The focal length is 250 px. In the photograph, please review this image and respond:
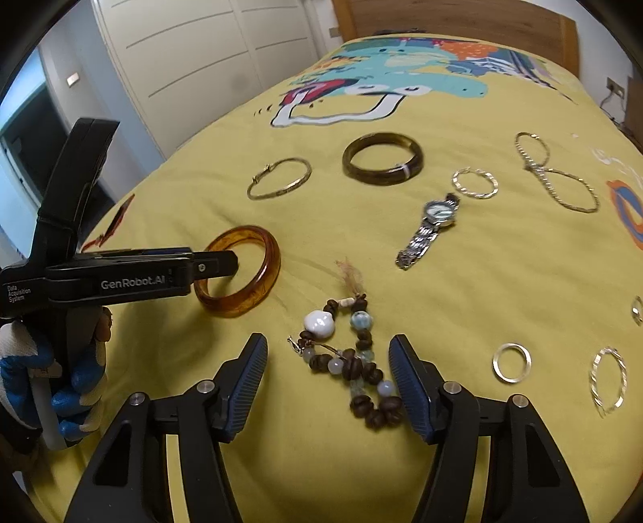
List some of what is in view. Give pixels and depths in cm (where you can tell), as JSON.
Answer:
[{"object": "chain", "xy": [559, 181]}, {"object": "twisted hoop", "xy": [462, 189]}, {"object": "amber bangle", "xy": [235, 308]}, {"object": "wristwatch", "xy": [440, 211], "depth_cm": 15.4}]

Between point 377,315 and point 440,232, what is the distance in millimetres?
69

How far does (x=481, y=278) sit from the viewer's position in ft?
0.396

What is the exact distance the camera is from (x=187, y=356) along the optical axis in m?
0.147

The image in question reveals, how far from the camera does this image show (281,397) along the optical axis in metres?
0.115

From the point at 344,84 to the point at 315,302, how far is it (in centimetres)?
50.9

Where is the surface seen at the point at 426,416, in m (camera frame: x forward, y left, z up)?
(0.061, -0.029, -0.042)

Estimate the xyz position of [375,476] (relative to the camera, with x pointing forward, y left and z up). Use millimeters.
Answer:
(81, -21, -88)

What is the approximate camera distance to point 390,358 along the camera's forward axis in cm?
10.8

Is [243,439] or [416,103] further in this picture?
[416,103]

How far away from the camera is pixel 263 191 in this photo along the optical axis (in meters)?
0.229

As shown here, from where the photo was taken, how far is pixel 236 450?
10.2 cm

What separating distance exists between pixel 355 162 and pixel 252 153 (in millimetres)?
169

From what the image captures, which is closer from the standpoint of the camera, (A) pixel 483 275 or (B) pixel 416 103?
(A) pixel 483 275

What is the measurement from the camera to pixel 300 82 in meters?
0.579

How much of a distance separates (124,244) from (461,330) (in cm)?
43.0

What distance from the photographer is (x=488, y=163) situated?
17.0cm

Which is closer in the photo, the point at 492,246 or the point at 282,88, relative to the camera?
the point at 492,246
